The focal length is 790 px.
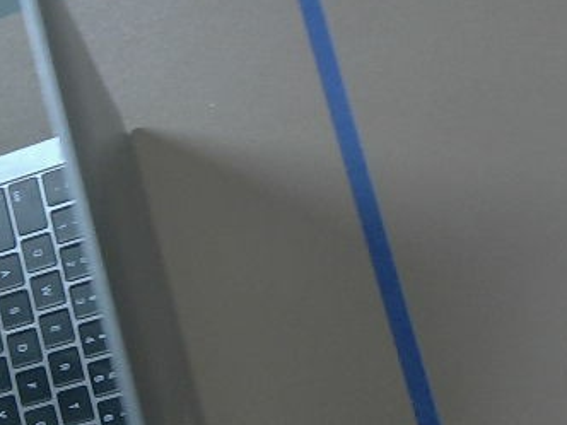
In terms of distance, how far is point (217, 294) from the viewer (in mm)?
383

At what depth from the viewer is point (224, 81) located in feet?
1.277

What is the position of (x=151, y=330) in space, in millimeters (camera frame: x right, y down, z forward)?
(-48, 43, 287)

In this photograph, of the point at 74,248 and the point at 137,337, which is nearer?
the point at 137,337

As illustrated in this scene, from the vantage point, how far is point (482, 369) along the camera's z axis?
0.351 metres

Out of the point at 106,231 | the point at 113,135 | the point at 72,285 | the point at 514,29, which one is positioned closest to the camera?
the point at 106,231

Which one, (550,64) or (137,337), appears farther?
(550,64)

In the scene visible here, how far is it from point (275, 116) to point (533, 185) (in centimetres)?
12.4

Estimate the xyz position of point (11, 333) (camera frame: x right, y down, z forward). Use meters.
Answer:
(-0.132, 0.059, 0.388)

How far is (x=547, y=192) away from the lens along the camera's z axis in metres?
0.351

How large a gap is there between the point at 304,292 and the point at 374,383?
0.053 meters

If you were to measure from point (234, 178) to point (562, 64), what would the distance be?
0.526 feet

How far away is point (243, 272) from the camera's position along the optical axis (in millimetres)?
381

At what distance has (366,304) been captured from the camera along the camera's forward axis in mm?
365

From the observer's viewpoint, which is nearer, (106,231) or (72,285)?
(106,231)

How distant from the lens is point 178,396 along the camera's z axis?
0.316m

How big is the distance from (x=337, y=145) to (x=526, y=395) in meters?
0.142

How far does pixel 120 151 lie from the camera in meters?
0.348

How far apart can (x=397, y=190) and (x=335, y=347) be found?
0.258ft

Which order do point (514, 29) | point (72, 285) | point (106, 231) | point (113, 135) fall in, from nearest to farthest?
point (106, 231), point (113, 135), point (514, 29), point (72, 285)

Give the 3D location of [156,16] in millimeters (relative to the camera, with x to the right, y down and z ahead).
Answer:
(-63, -98, 399)

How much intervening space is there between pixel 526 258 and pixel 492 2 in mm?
118

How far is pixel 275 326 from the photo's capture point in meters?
0.375
